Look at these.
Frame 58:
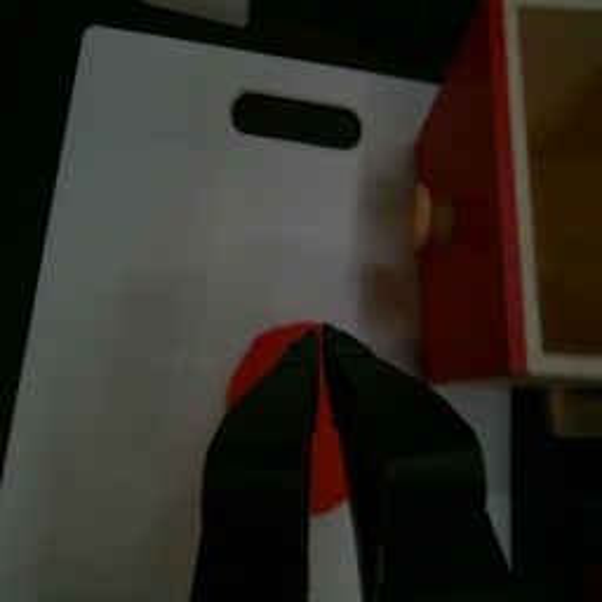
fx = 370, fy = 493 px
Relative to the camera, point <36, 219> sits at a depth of 23.7 cm.
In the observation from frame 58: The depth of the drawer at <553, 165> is 25.3 cm.
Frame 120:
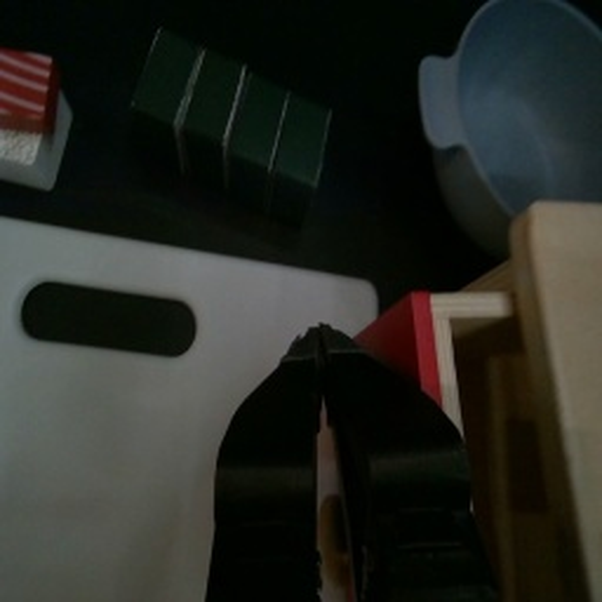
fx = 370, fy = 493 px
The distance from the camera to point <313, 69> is 29.0 cm.
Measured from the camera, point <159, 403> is 20.5 cm away.
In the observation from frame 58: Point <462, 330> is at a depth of 18.0 cm.
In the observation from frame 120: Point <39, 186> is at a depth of 22.6 cm.
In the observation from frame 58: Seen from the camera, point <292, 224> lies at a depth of 24.5 cm.
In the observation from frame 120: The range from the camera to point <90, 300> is 21.3 cm.
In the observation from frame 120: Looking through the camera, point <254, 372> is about 22.1 cm away.
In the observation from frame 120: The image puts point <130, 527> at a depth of 18.9 cm.
